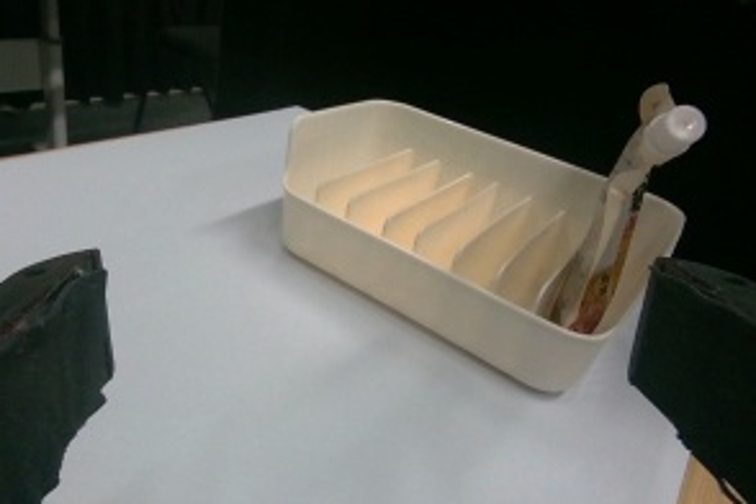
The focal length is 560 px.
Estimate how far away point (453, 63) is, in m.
0.996
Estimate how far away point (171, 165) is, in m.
0.496
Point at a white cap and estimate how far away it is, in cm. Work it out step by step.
Pixel: (672, 132)
Edges: (660, 113), (682, 151)
Apparent size = √((682 − 660)² + (151 − 113)²) = 44 px
Physical size ≈ 2.0 cm
Distance from the camera = focal length × physical size ÷ apparent size = 560 × 2.0 ÷ 44 = 25.5 cm
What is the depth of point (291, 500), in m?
0.234
